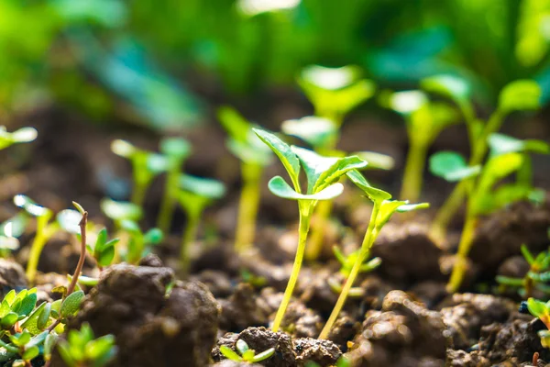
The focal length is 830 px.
<question>Depth of the young sprout @ column 305, row 200 from the viewer, in cm? Reply in plain English.</question>
<answer>22.3 centimeters.</answer>
<question>How far away does the green leaf @ column 293, row 194 sit from the point where this was shot, in cm? Reply in plain English.</question>
<answer>Around 21.0 centimeters.</answer>
<question>Looking at this photo, what's the depth of the plant stem @ column 353, row 272, in cm? Reply in plain English.</question>
<answer>About 23.4 centimeters from the camera.</answer>
<question>Is it more than 60 centimeters from the camera to pixel column 244, row 296? Reply YES or NO.</question>
<answer>NO</answer>
<question>Let me know the depth of pixel column 170, row 298. Measure in cm. Reply in plain English.</question>
<answer>It's 21.0 centimeters away.</answer>
<question>What's the depth to pixel column 388, row 268, in cm? Reply in plain English.</question>
<answer>Somewhere near 28.7 centimeters.</answer>
<question>How far back from the lens is pixel column 304, row 307, in cm? Reply in plain English.</question>
<answer>The depth is 26.6 centimeters.</answer>
